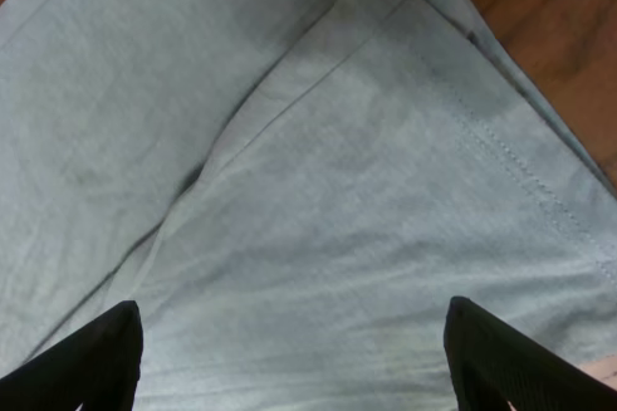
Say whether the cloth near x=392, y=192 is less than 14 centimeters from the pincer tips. Yes
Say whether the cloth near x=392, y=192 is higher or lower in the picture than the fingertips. Higher
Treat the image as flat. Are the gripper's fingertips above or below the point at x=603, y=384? Above
